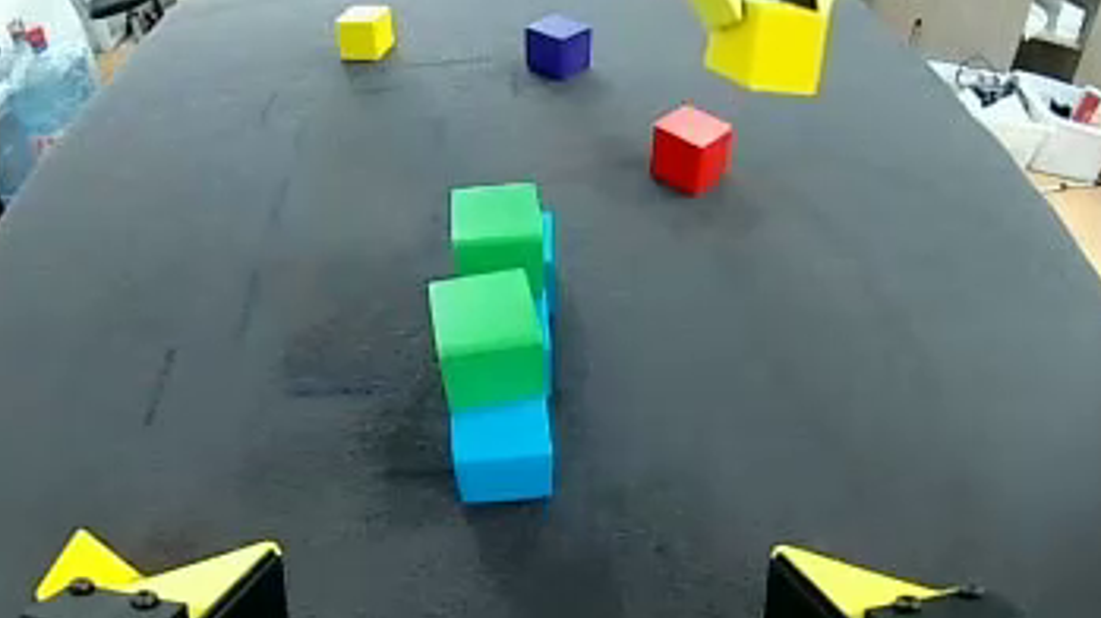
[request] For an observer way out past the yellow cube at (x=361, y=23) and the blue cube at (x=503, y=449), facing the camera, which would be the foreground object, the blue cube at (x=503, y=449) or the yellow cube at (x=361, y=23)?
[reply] The yellow cube.
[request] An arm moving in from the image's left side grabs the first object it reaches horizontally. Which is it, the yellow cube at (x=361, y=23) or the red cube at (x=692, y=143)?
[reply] The yellow cube.
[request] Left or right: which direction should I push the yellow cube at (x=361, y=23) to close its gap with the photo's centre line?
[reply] Right.
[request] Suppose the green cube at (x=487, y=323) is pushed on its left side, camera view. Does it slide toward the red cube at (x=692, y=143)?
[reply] Yes.
